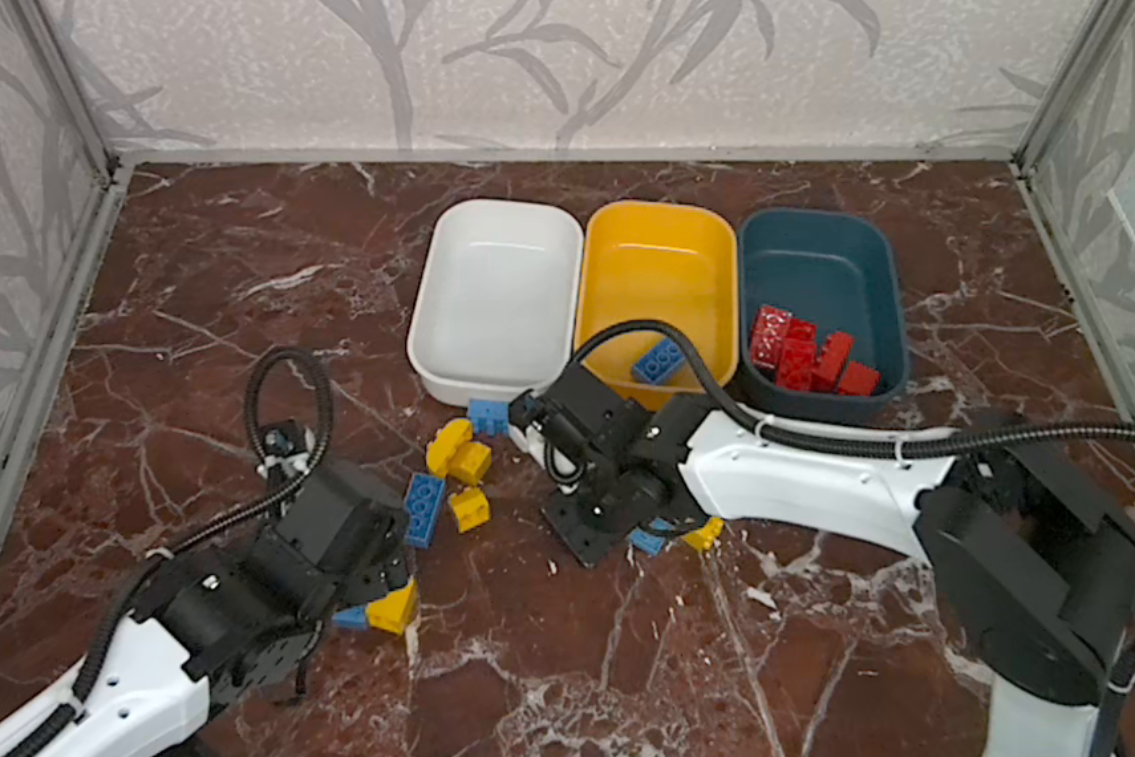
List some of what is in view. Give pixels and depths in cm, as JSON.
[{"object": "yellow square brick beside curved", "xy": [470, 462], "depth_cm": 94.5}]
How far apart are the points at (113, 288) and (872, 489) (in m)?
0.871
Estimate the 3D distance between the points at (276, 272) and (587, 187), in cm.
38.3
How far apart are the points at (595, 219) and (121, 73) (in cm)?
59.3
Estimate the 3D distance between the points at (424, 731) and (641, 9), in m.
0.770
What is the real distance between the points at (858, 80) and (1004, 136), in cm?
22.5
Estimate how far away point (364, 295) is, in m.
1.100
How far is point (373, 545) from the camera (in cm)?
64.2
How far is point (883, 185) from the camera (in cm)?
120.2
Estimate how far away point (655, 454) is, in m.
0.658
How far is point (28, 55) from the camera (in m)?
1.098
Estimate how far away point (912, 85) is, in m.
1.204
